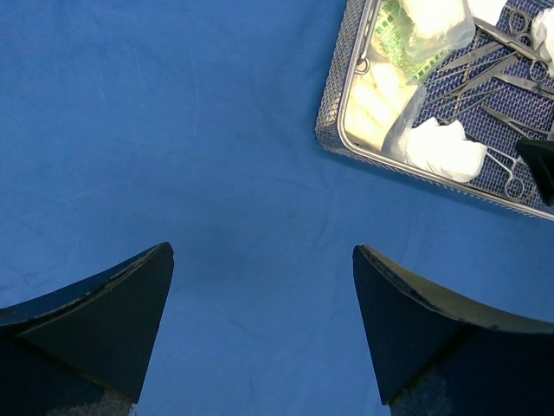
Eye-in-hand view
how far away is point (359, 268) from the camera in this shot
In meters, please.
Around 0.142 m.

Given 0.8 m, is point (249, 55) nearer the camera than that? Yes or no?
yes

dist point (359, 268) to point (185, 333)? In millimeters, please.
Somewhere around 256 mm.

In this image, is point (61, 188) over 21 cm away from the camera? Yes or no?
yes

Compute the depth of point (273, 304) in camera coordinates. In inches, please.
I'd estimate 14.4 in.

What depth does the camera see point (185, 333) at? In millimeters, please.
I'd estimate 343 mm.

